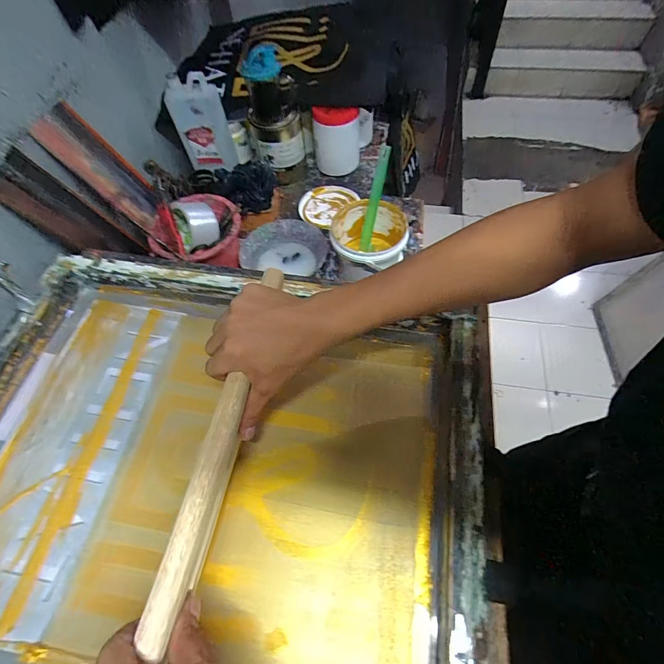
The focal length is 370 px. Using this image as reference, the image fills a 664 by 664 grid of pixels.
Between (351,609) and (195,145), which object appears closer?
(351,609)

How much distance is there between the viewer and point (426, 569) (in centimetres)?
33.7

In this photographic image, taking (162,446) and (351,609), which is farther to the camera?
(162,446)

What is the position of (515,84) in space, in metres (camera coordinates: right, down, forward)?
(1.085, -1.460, 2.174)

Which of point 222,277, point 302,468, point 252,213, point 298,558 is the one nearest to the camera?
point 298,558

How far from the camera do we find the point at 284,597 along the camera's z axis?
333mm

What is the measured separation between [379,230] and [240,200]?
0.278 m

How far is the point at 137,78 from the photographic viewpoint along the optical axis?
29.86 inches

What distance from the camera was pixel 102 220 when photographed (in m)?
0.637

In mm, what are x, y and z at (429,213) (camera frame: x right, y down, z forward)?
(462, -564, 1750)

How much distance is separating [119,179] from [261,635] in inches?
28.39

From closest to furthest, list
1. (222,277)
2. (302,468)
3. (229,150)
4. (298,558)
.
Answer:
(298,558)
(302,468)
(222,277)
(229,150)

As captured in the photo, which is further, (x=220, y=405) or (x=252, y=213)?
(x=252, y=213)

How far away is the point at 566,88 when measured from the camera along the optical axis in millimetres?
2054

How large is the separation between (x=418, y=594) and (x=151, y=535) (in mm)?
259

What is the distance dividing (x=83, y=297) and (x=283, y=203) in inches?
18.21

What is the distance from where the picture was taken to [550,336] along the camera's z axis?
4.722ft

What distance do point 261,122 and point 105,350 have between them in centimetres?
57.0

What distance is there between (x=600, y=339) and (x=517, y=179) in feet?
3.104

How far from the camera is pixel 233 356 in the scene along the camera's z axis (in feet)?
1.005

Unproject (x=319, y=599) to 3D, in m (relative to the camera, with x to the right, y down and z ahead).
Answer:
(-0.011, 0.240, 0.331)

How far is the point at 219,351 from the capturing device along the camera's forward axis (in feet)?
1.042

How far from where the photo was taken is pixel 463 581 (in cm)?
30.3
